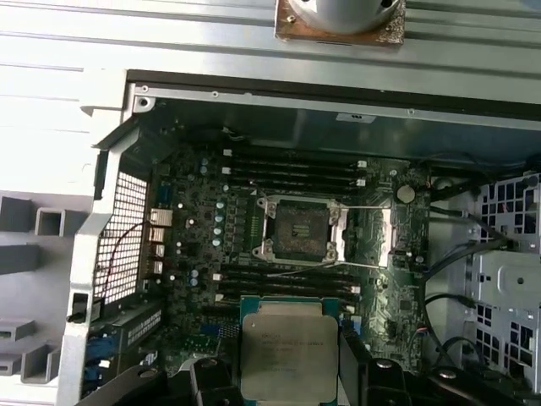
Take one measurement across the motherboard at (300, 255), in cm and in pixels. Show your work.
Actual size ≈ 30.3 cm
Opposite edges: (150, 255), (426, 255)
Size in pixels = 426 - 150 = 276 px
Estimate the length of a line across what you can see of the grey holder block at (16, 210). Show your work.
Actual size ≈ 3.6 cm
Opposite edges: (16, 199), (16, 231)
Size in pixels = 231 - 199 = 32 px
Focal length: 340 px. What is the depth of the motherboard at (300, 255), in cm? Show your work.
Distance from the camera = focal length * actual size / size in pixels = 340 * 30.3 / 276 = 37.3 cm
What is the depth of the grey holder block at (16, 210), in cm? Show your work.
Distance from the camera = focal length * actual size / size in pixels = 340 * 3.6 / 32 = 38.2 cm
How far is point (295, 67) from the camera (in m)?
0.414
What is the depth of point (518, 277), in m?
0.289
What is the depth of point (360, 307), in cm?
36.7
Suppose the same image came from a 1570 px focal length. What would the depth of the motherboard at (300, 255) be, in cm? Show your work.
Distance from the camera = focal length * actual size / size in pixels = 1570 * 30.3 / 276 = 172.4 cm
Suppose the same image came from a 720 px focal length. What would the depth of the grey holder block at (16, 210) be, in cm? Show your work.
Distance from the camera = focal length * actual size / size in pixels = 720 * 3.6 / 32 = 81.0 cm
